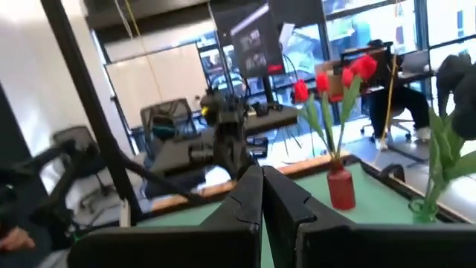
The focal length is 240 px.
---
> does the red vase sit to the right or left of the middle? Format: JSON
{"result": "right"}
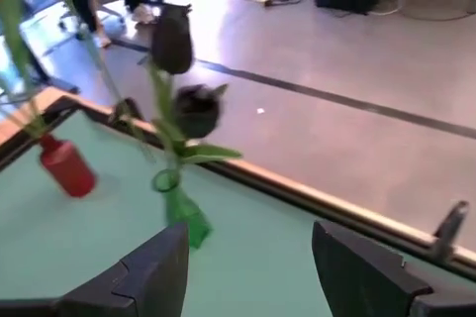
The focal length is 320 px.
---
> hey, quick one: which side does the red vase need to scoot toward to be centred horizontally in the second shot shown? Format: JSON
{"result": "right"}
